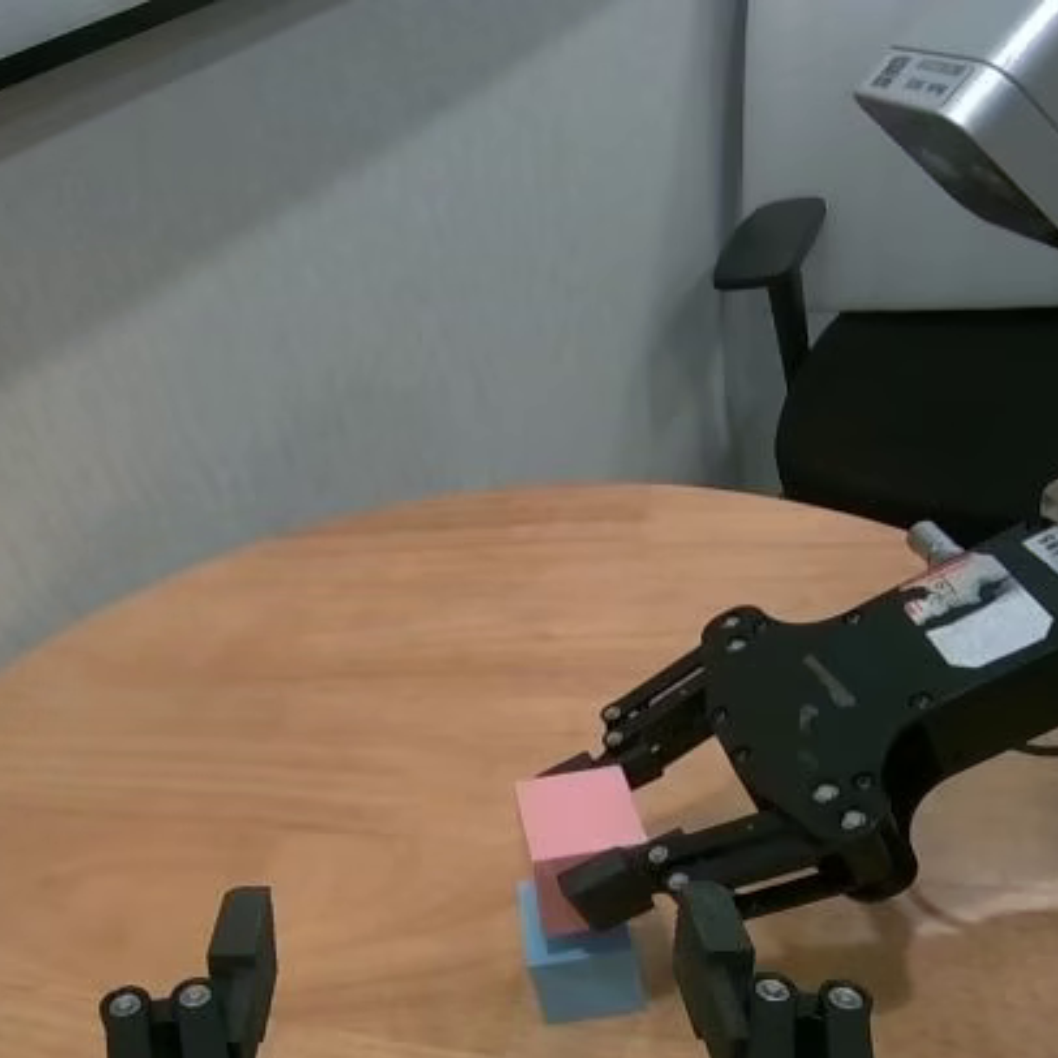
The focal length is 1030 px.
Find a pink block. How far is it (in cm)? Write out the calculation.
Pixel: (574, 814)
Opposite edges: (534, 860), (643, 838)
Size in pixels = √((643 - 534)² + (860 - 838)²) = 111 px
Real size ≈ 2.8 cm
Distance from the camera = focal length · real size / size in pixels = 1030 · 2.8 / 111 = 26.0 cm
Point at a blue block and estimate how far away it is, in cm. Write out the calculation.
Pixel: (587, 975)
Opposite edges: (523, 955), (632, 939)
Size in pixels = √((632 - 523)² + (955 - 939)²) = 110 px
Real size ≈ 3.0 cm
Distance from the camera = focal length · real size / size in pixels = 1030 · 3.0 / 110 = 28.1 cm
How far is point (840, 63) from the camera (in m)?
1.102
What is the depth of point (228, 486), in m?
0.659
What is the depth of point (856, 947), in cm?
29.3
